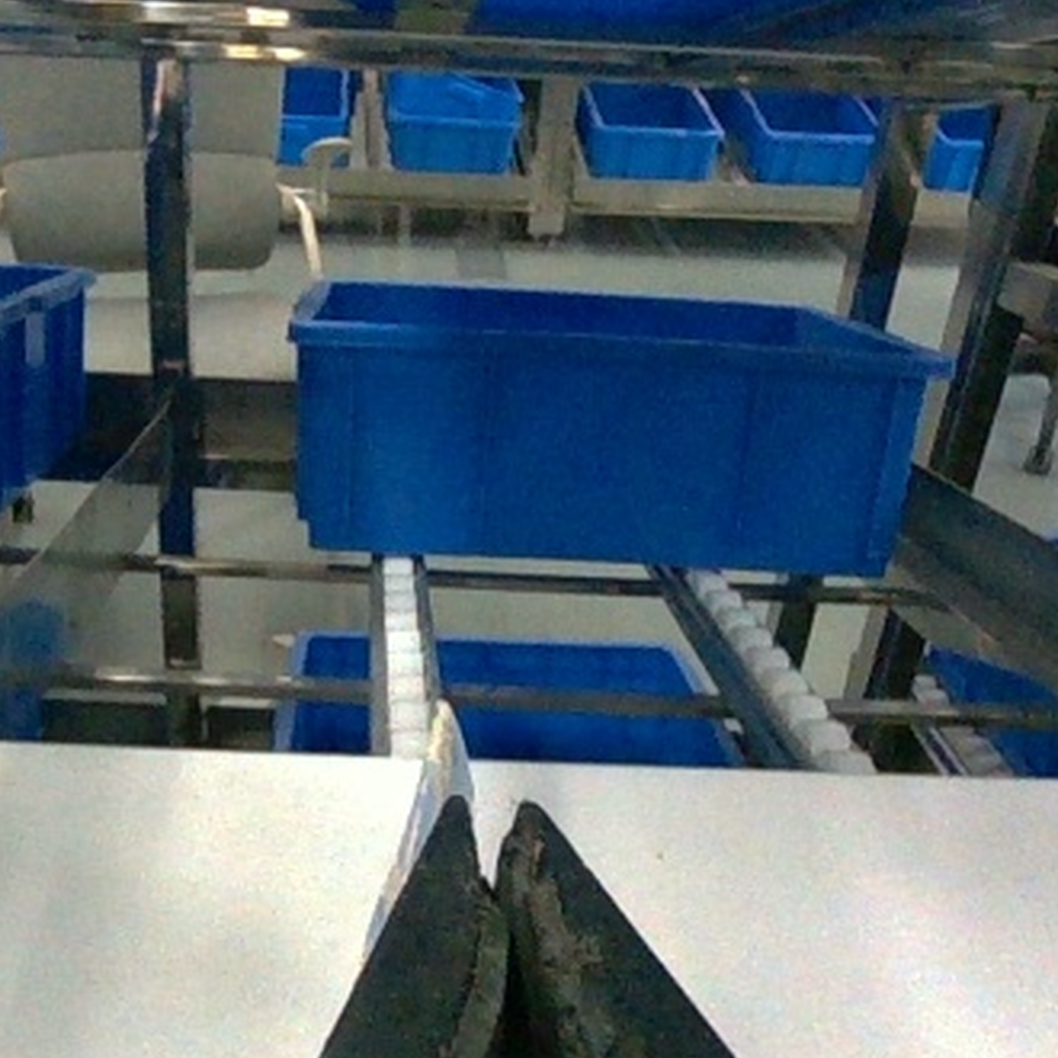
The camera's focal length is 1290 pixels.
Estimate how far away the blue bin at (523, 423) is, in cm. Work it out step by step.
True span ~ 44.7 cm
Edges: (298, 413), (913, 442)
Span in pixels = sqrt((913 - 298)**2 + (442 - 413)**2) = 616 px
Depth = focal length * true span / span in pixels = 1290 * 44.7 / 616 = 93.6 cm
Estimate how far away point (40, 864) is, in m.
0.477
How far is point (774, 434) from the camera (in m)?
0.931
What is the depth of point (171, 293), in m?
1.149
